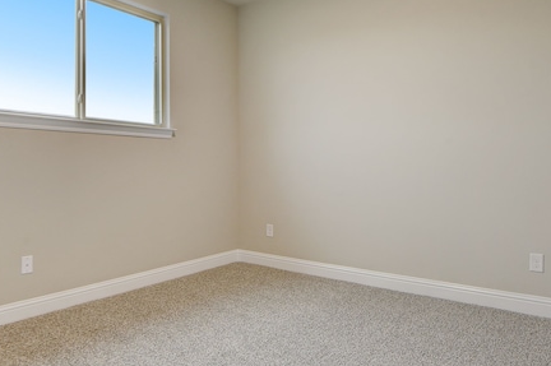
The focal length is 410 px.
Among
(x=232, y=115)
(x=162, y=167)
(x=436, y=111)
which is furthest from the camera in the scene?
(x=232, y=115)

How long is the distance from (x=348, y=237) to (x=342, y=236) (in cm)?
6

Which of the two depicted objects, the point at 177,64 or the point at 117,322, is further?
the point at 177,64

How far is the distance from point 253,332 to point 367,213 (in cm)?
140

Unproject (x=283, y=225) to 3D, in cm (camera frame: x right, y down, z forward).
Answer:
(8, 39, 379)

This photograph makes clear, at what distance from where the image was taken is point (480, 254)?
2.75 meters

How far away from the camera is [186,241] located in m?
3.63

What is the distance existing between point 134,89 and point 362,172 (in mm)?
1973

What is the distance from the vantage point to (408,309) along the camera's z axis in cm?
269

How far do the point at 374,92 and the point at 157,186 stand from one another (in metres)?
1.92

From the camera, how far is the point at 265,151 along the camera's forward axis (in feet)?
12.8

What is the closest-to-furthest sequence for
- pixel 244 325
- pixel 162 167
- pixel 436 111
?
pixel 244 325 < pixel 436 111 < pixel 162 167

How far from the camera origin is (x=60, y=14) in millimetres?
2821

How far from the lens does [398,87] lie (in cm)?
307

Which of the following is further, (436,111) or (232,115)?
(232,115)

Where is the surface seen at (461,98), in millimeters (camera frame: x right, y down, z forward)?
(1305, -592, 2790)

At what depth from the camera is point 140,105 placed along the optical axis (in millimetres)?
3369

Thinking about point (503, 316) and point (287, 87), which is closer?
point (503, 316)

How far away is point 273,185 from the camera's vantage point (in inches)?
152

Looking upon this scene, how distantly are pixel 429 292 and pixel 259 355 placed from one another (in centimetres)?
150

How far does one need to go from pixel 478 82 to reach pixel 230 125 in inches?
88.9

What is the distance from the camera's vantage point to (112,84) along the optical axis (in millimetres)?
3162

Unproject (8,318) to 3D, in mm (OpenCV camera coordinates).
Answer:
(-1605, 811, 2528)
